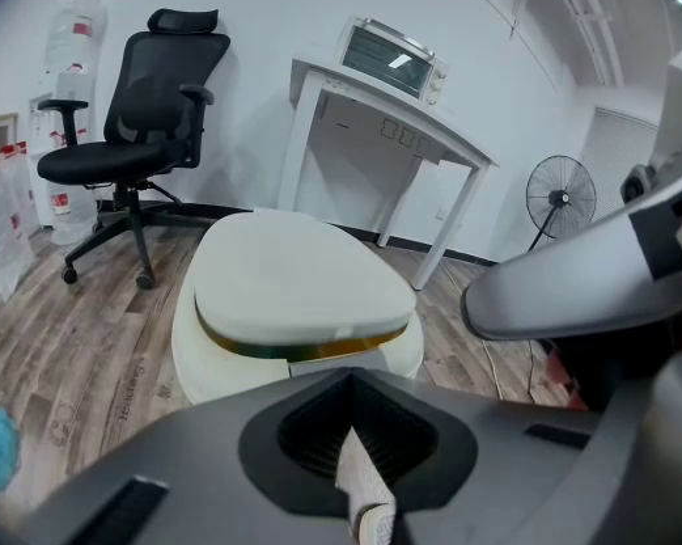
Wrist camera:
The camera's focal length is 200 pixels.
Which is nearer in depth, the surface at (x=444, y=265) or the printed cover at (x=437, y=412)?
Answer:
Printed cover not visible
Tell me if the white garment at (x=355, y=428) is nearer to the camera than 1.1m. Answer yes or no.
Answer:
White garment not found
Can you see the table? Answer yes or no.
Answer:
Yes
